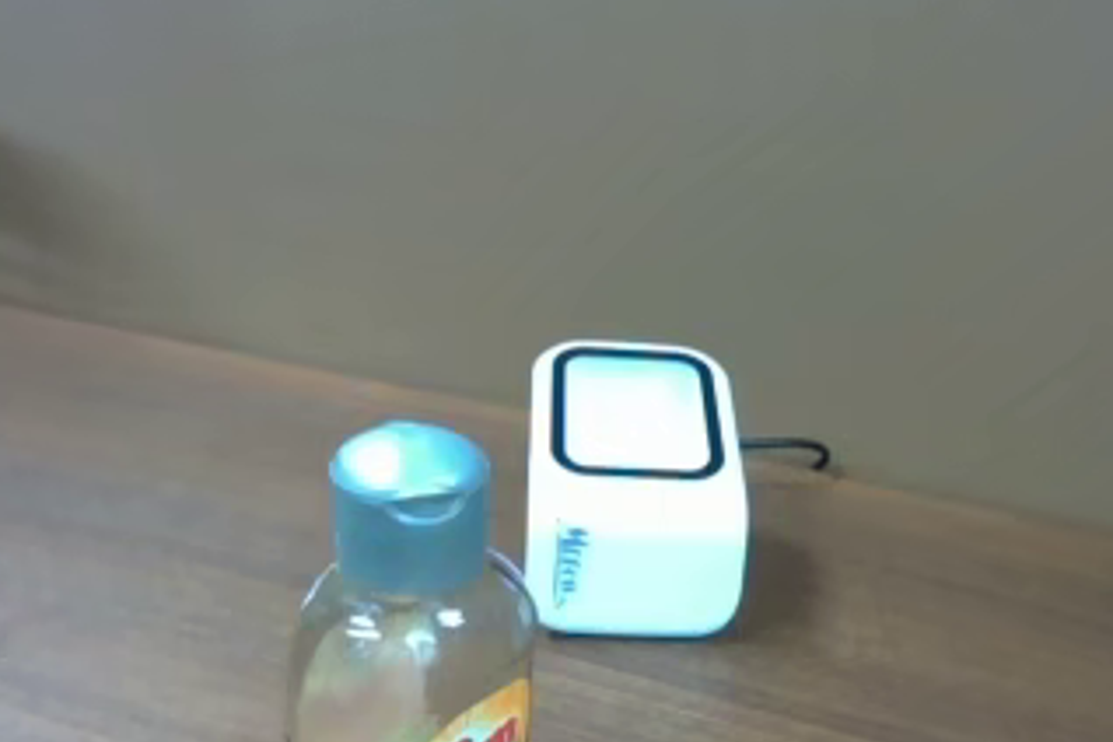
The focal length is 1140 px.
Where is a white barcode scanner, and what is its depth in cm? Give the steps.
Position in the image: (635, 551)
Edge pixels: (528, 485), (742, 492)
Apparent size = sqrt((742 - 528)**2 + (492 - 485)**2) = 214 px
Physical size ~ 8.7 cm
Depth = focal length * physical size / apparent size = 1140 * 8.7 / 214 = 46.3 cm
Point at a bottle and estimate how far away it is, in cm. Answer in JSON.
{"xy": [418, 624], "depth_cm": 22.9}
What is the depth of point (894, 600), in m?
0.518
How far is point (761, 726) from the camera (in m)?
0.425
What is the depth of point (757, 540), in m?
0.561
